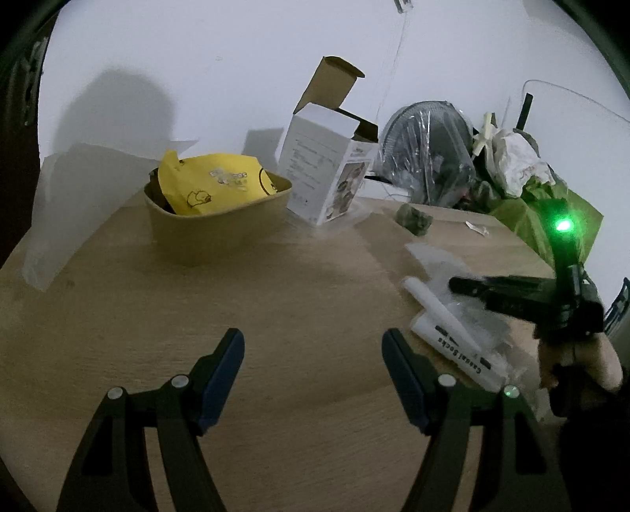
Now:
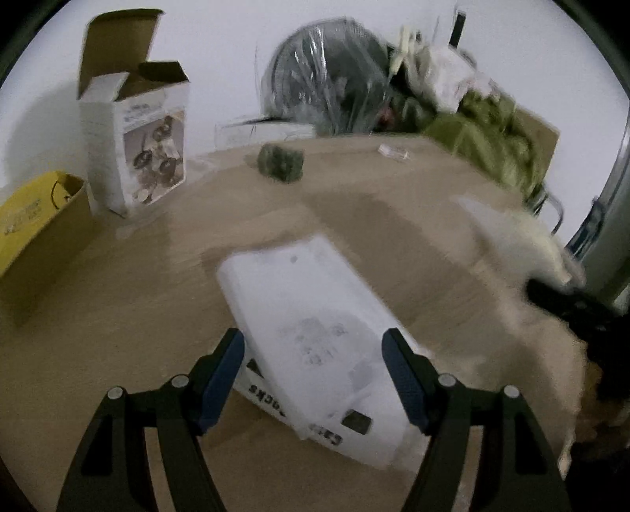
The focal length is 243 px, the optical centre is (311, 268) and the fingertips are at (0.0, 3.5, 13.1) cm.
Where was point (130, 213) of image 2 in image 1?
[317, 221]
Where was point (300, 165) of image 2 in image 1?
[428, 226]
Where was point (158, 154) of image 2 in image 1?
[348, 187]
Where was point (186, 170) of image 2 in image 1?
[350, 205]
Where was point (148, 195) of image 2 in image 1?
[331, 213]
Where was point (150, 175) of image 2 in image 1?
[338, 199]
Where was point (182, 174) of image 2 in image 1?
[348, 207]
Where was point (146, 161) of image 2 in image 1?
[342, 189]
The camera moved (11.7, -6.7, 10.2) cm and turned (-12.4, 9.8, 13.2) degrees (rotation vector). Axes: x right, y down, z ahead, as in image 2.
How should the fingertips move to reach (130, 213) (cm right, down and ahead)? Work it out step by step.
Same point in image 1: (317, 221)
Lens distortion: too large to triangulate
Depth ≈ 18.8 cm
Right of the camera ≈ -18.2 cm
Down from the camera ≈ -5.5 cm
From the fingertips = (right, down, depth) − fingertips = (-18.2, -5.5, 18.8) − (0.0, 3.5, 13.1) = (-18.2, -9.0, 5.7) cm
Would closing now pinch that exact spot? no
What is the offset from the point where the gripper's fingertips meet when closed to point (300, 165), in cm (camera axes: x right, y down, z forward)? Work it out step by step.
Same point in image 1: (428, 226)
Lens distortion: too large to triangulate
Depth ≈ 26.9 cm
Right of the camera ≈ -1.3 cm
Down from the camera ≈ -12.2 cm
From the fingertips = (right, down, depth) − fingertips = (-1.3, -12.2, 26.9) − (0.0, 3.5, 13.1) = (-1.3, -15.7, 13.8) cm
Would closing now pinch that exact spot? no
